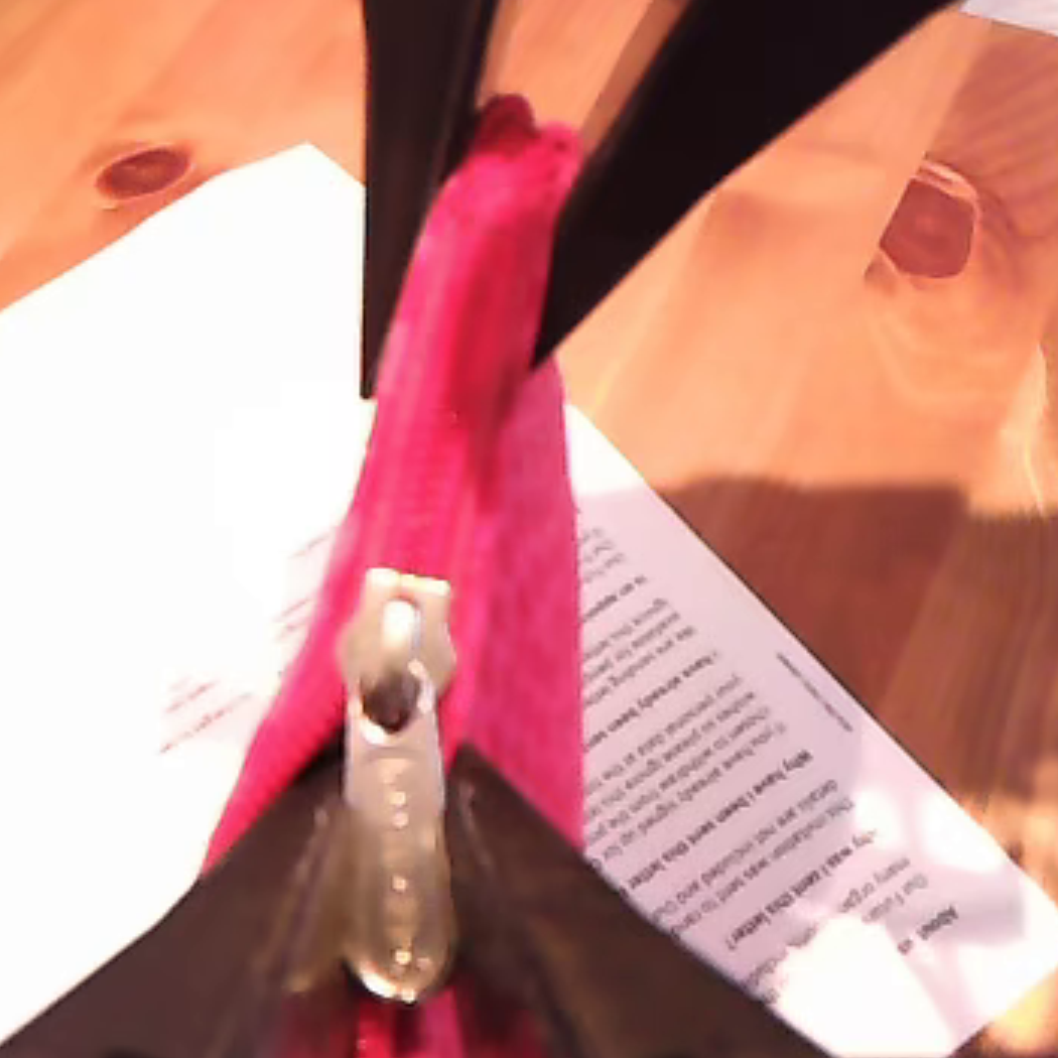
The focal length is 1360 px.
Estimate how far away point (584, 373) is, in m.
0.368
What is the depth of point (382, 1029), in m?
0.111
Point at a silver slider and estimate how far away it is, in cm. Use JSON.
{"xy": [400, 660], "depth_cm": 11.7}
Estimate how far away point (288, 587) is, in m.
0.346
